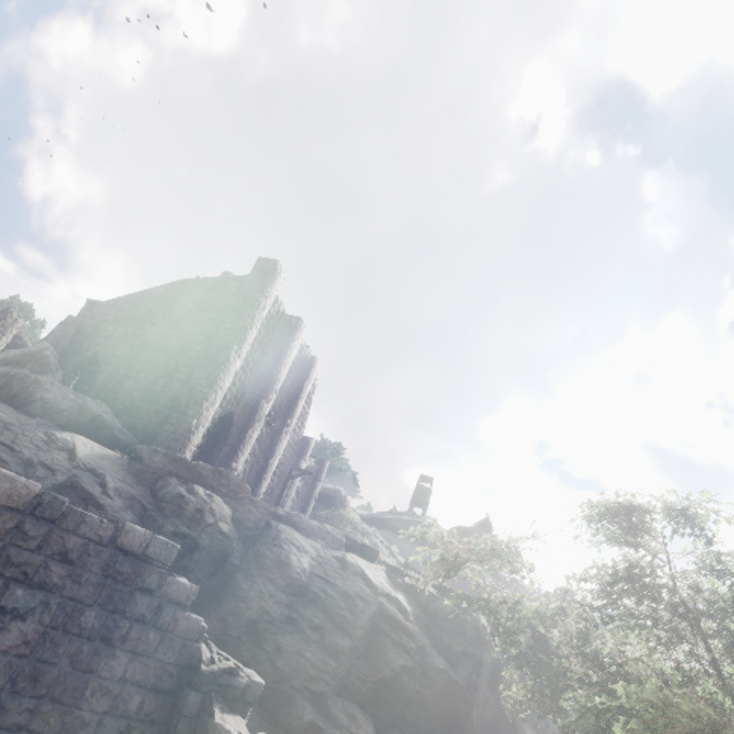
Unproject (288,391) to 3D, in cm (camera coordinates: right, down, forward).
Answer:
(-531, 167, 3201)

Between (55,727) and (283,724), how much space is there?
333 inches

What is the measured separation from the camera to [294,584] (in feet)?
49.9

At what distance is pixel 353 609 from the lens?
52.2 feet

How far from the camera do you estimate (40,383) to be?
17714 millimetres

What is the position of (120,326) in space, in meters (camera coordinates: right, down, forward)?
(-13.60, -2.20, 26.19)

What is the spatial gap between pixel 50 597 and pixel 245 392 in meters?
20.1

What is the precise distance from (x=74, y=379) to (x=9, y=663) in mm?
21624

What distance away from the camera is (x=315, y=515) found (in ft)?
146

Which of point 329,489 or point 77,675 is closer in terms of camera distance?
point 77,675

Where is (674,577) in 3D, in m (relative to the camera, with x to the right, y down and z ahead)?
(4.70, 3.25, 7.55)

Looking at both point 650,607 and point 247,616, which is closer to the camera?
point 650,607

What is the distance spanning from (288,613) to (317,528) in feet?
14.5

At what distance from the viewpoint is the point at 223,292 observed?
2642cm

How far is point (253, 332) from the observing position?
25.6 metres

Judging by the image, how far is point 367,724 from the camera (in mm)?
13890

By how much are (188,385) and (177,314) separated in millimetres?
5100

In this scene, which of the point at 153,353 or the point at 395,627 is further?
the point at 153,353

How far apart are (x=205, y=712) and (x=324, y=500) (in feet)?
140

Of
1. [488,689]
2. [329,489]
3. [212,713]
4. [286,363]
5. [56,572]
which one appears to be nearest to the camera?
[56,572]

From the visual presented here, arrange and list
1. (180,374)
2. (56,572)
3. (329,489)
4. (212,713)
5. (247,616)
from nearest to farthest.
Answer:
(56,572), (212,713), (247,616), (180,374), (329,489)

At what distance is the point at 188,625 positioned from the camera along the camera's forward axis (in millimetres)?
8247

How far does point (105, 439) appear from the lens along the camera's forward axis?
63.0 feet
